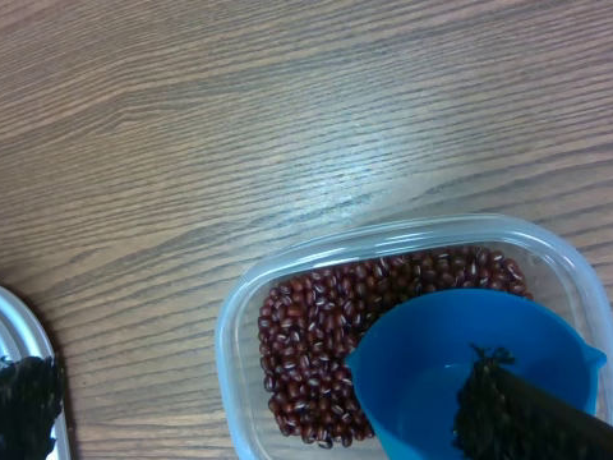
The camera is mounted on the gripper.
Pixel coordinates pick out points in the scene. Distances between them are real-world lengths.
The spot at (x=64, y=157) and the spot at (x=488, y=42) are 28 cm apart.
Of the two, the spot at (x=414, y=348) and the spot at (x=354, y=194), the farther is the spot at (x=354, y=194).
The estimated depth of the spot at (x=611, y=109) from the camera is 23 cm.
